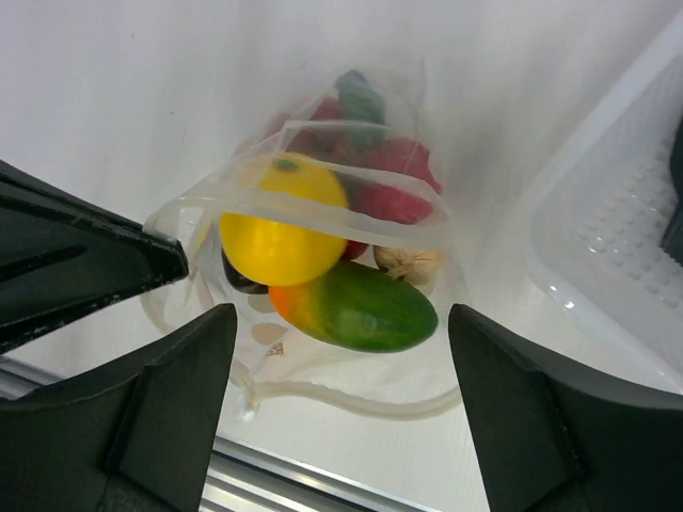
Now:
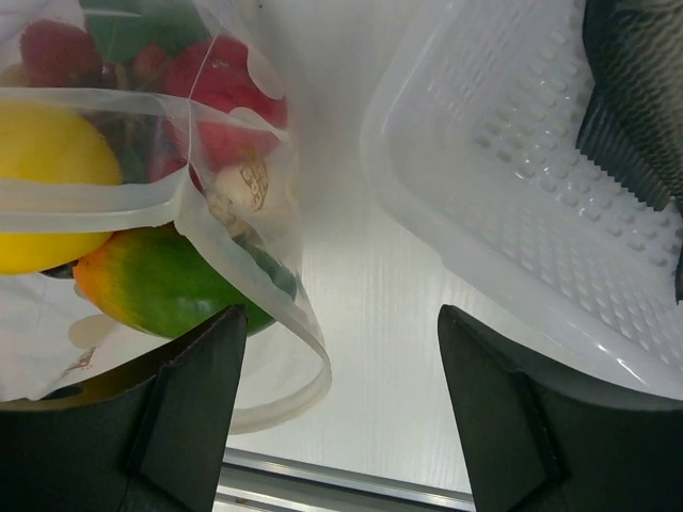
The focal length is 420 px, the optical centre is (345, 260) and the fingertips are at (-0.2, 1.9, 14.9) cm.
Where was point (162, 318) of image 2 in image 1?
[347, 326]
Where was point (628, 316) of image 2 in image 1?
out of view
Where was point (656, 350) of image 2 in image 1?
out of view
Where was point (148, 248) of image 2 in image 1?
[341, 275]
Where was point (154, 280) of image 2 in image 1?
[349, 297]
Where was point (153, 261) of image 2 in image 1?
[348, 284]
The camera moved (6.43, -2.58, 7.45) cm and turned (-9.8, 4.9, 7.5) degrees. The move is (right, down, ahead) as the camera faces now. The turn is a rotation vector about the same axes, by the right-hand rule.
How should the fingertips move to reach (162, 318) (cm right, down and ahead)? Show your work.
In image 1: (347, 326)
Lens distortion: small
With the camera's turn undone = (347, 326) rotated by (9.8, -4.9, -7.5) degrees = (315, 255)
Parallax in x = 315 - 162 = 153 px
Pixels from centre = 315 - 345 = -30 px
Depth = (focal length * move right - pixels from centre * move ahead) / parallax = (420 * 6.43 - (-30) * 7.45) / 153 = (2700.6 - (-223.5)) / 153 = 2924.1 / 153 = 19.1 cm
Right of the camera = (x - centre x) * depth / focal length = (162 - 345) * 19.1 / 420 = -8.3 cm
Down from the camera = (y - centre y) * depth / focal length = (318 - 260) * 19.1 / 420 = 2.6 cm
From the fingertips = (right, down, depth) - fingertips = (-8.3, 2.6, 19.1) - (-0.2, 1.9, 14.9) = (-8.1, 0.7, 4.2) cm
Would closing now pinch that exact spot? no
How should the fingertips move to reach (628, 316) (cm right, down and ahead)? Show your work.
In image 1: out of view, so can't triangulate
Estimated depth ≈ 19.2 cm
Right of the camera ≈ 13.1 cm
Down from the camera ≈ 2.6 cm
From the fingertips = (right, down, depth) - fingertips = (13.1, 2.6, 19.2) - (-0.2, 1.9, 14.9) = (13.3, 0.7, 4.3) cm
Would closing now pinch that exact spot? no
